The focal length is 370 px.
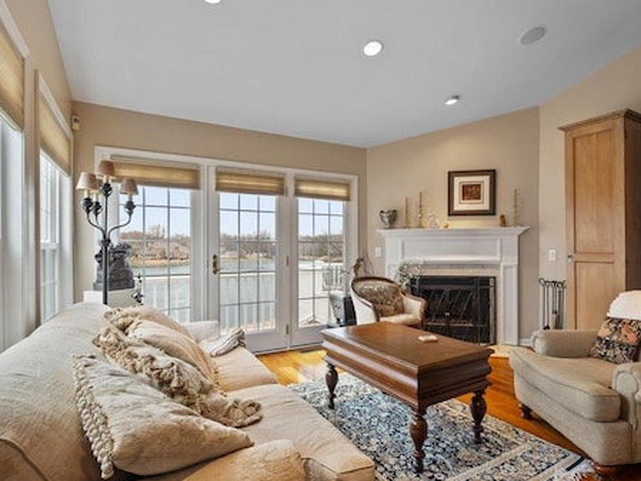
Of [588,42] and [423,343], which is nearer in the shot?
[423,343]

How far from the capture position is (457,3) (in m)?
2.72

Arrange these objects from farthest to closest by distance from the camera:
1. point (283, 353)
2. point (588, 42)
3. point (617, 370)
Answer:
1. point (283, 353)
2. point (588, 42)
3. point (617, 370)

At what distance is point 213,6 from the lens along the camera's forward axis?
104 inches

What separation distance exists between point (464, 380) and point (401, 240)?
2.74m

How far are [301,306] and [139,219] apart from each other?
79.1 inches

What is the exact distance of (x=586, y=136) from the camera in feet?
10.4

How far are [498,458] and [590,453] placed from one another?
454 millimetres

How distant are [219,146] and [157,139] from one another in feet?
1.91

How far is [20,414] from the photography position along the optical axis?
0.87 metres

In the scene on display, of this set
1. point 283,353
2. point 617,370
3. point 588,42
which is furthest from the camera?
point 283,353

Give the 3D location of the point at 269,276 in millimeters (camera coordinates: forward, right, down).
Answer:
(4374, -574, 424)

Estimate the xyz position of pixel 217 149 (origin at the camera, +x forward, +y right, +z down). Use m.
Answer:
(4.07, -1.06, -0.96)

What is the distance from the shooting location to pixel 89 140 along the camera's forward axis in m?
3.54

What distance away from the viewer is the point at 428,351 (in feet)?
7.13

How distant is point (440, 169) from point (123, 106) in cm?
347

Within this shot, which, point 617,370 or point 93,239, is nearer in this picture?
point 617,370

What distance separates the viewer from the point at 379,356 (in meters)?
2.22

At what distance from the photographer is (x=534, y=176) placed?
4.01 meters

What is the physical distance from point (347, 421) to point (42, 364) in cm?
184

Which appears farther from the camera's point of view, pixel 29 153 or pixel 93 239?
pixel 93 239

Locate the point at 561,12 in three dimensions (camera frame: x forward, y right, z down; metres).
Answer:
(2.79, 1.90, -1.78)

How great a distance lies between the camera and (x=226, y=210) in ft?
13.5
